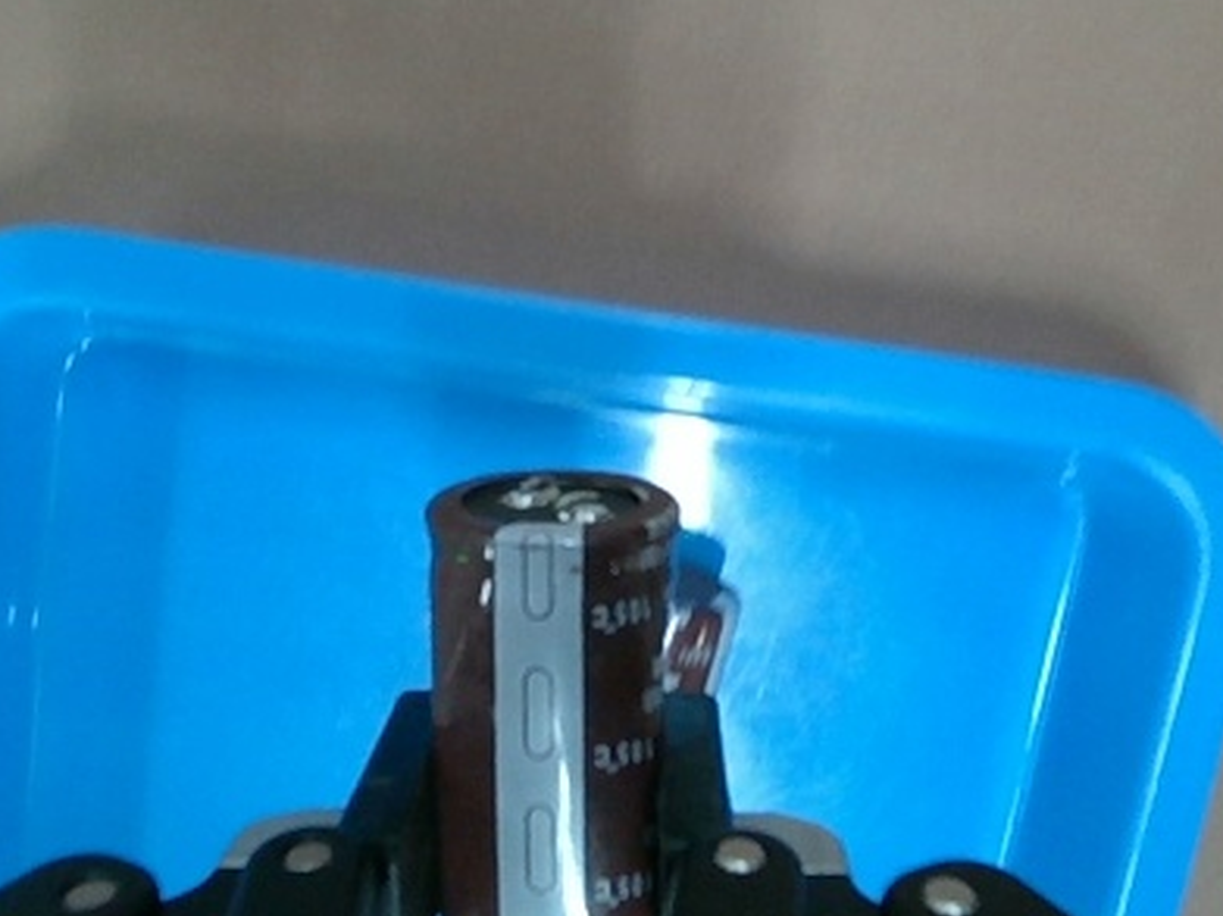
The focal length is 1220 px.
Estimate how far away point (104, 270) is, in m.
0.21
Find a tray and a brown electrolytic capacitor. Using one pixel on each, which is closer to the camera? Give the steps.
Tray: at (151, 464), depth ≈ 24.7 cm
Brown electrolytic capacitor: at (545, 558), depth ≈ 13.0 cm
Comparison: 13.0 < 24.7
Closer: brown electrolytic capacitor
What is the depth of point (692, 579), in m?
0.24
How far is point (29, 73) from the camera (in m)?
0.23
